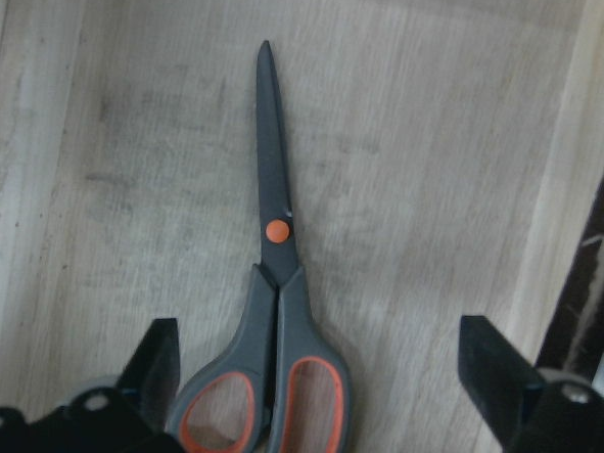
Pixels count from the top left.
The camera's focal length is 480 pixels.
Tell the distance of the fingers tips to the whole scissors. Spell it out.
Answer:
five centimetres
